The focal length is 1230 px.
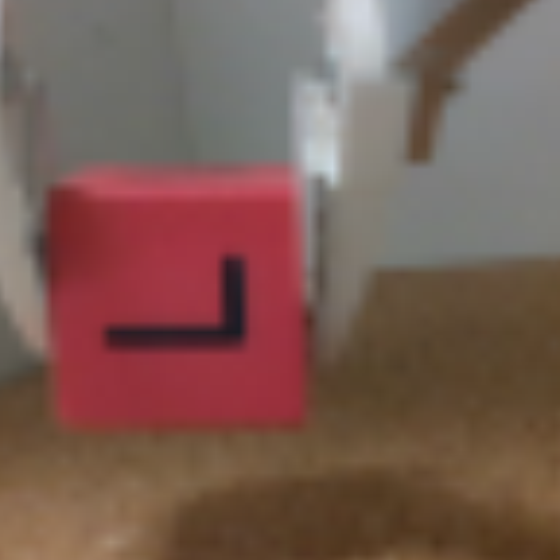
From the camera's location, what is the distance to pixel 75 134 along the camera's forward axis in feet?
1.23

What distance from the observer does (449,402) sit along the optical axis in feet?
0.84

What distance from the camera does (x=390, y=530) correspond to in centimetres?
18.9

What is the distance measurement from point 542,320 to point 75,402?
0.560ft

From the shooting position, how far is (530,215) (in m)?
0.42

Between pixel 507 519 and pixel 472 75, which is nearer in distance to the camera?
pixel 507 519

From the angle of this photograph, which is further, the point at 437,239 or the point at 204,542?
the point at 437,239

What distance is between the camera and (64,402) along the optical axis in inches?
7.26

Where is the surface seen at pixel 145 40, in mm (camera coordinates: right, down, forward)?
(-47, -83, 425)

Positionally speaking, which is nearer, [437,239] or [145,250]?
[145,250]

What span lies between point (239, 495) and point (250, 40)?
0.860 ft

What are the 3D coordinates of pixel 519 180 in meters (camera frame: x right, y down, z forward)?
(0.081, -0.034, 0.422)

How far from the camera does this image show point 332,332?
0.595ft

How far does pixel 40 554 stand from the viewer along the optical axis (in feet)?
0.65

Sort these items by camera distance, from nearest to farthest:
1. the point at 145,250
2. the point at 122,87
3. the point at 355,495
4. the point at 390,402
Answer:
the point at 145,250
the point at 355,495
the point at 390,402
the point at 122,87

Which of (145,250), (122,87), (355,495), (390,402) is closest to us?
(145,250)

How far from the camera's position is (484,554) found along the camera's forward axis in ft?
0.58

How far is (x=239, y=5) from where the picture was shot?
443 mm

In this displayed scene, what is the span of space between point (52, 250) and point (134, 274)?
0.040 ft

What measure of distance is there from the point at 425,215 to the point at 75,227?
272 mm

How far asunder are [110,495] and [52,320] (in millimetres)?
54

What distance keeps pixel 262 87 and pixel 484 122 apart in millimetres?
81

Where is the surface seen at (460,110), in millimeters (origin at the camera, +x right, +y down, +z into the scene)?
(62, -58, 424)
